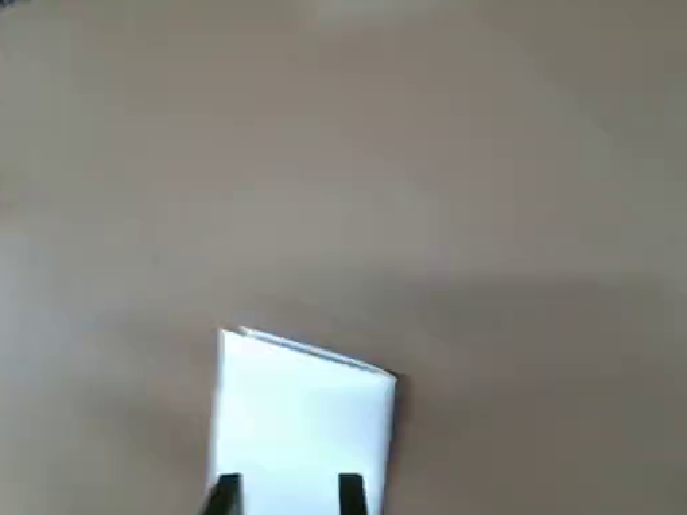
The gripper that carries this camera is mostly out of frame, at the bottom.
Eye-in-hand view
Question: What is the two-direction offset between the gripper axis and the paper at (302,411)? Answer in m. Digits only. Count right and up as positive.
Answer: (-0.006, -0.047)

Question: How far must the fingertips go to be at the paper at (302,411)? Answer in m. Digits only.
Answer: 0.238

